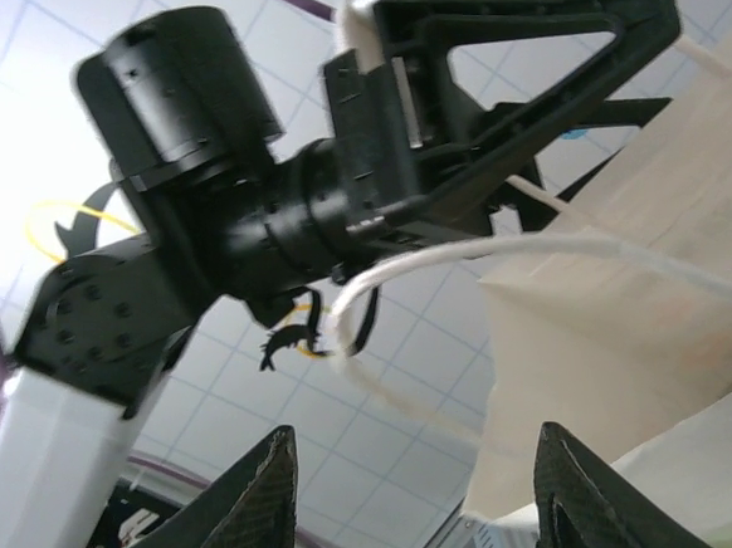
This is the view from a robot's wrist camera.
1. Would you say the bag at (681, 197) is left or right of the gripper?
right
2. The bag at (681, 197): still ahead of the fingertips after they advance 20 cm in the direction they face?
No.
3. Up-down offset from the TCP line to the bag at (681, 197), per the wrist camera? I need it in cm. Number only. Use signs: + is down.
-1
